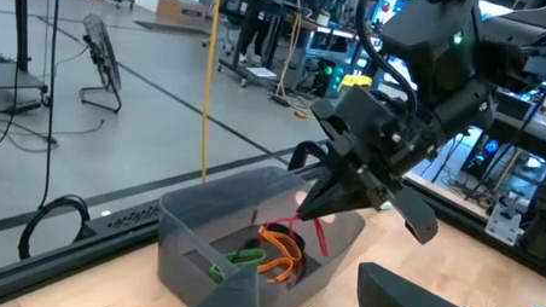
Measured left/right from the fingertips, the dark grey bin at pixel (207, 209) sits 3.1 in left.
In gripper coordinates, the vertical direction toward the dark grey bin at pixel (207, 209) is down.
